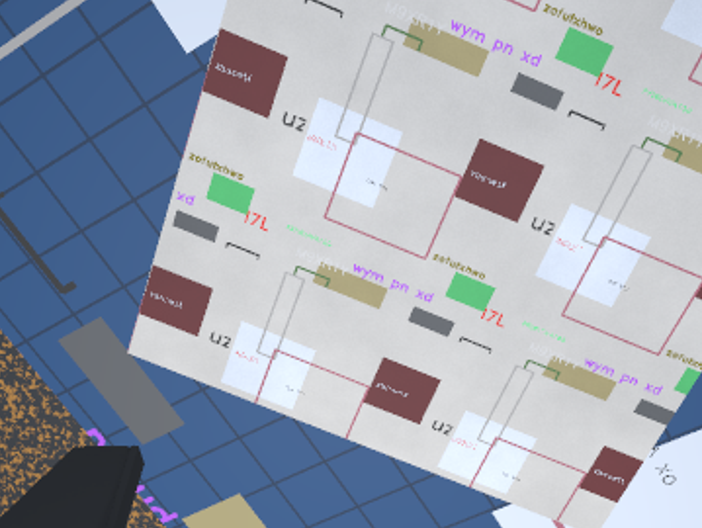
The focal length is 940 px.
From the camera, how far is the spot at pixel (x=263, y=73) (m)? approx. 0.333 m
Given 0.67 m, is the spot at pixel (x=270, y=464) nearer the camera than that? yes
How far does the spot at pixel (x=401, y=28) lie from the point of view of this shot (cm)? approx. 31.9 cm
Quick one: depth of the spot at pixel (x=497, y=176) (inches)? approx. 13.1 in
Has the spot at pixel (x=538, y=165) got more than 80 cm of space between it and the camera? no
